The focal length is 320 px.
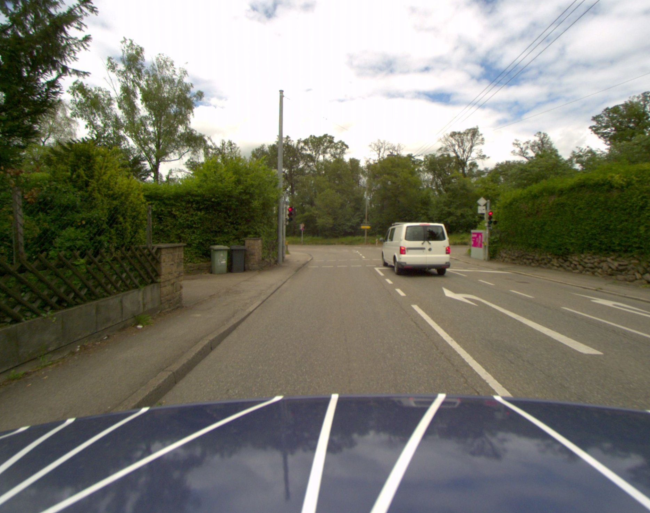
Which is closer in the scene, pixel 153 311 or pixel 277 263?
pixel 153 311

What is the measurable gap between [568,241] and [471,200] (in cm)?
3398

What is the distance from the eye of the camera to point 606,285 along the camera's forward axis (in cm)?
1009

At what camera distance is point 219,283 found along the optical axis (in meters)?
10.6

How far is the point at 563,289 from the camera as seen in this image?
1001cm

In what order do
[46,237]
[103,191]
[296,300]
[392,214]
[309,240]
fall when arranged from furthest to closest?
1. [309,240]
2. [392,214]
3. [296,300]
4. [103,191]
5. [46,237]

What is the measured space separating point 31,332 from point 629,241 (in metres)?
14.4

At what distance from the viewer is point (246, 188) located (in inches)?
479

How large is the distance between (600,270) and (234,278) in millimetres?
13318

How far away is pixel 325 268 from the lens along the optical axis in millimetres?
15863

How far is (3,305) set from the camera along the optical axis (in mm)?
3224

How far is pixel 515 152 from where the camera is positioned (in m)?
63.3

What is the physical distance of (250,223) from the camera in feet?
42.9

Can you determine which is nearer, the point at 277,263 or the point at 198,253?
the point at 198,253

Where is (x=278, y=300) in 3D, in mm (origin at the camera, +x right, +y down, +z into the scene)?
(-1172, 1124, 8256)

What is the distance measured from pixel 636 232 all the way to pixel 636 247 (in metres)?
0.52

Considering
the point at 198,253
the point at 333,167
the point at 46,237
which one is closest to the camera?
the point at 46,237

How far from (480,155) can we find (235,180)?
6441 cm

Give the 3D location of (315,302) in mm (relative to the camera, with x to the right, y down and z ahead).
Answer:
(-233, 1118, 7958)

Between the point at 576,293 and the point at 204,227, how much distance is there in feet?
41.0

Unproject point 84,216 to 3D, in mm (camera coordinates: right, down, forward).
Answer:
(-3691, -621, 4973)

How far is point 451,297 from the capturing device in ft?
26.3

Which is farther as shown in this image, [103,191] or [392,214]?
[392,214]
